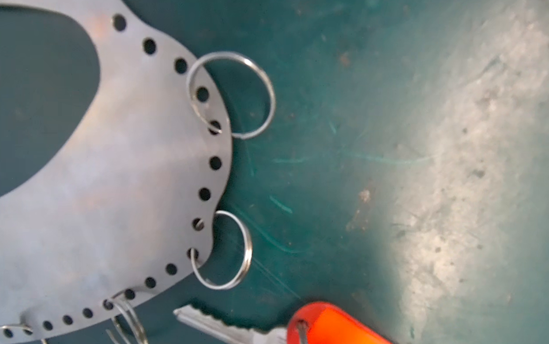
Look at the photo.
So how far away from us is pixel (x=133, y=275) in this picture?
4.2 in.
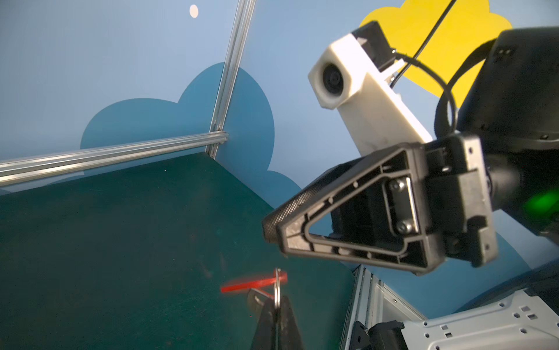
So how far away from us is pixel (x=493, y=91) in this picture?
5.2 in.
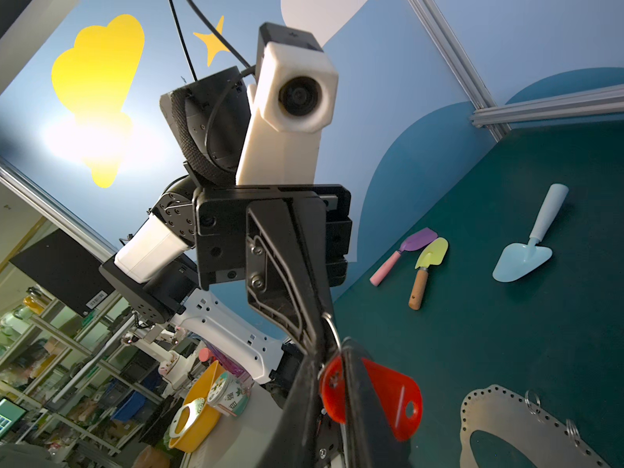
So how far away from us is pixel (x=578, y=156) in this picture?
18.3 in.
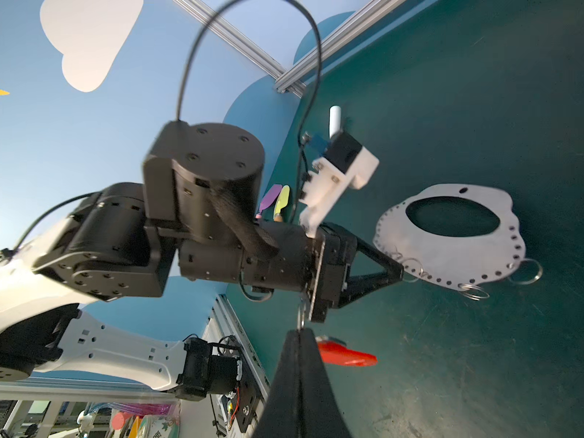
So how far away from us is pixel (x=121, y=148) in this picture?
26.0 in.
